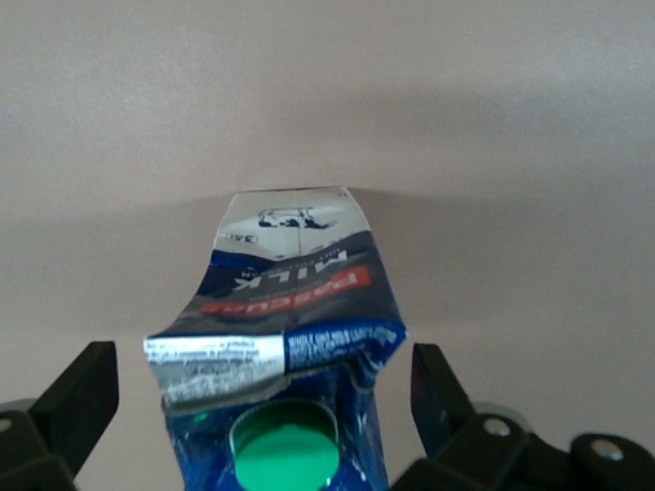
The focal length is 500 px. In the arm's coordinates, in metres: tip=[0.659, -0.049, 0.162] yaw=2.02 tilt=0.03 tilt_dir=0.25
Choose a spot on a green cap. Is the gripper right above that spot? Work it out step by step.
Green cap: pixel (284, 439)
Spot straight below the gripper: (264, 375)
Gap right in the picture ≈ 0.008 m
Gap up in the picture ≈ -0.003 m
Picture right, in the arm's axes = (cos(yaw), sin(yaw)) = (cos(2.02), sin(2.02)) = (-0.434, 0.901)
Picture up, in the arm's axes = (-sin(yaw), cos(yaw)) = (-0.901, -0.434)
Move = gap right × picture right + gap up × picture up = 0.008 × (-0.434, 0.901) + (-0.003) × (-0.901, -0.434) = (-0.001, 0.009) m
Target = tip + move = (0.659, -0.049) + (-0.001, 0.009) = (0.658, -0.040) m
Distance to move = √((-0.001)² + 0.009²) = 0.009 m
Lined up (within 0.02 m)? 0.009 < 0.02, so yes
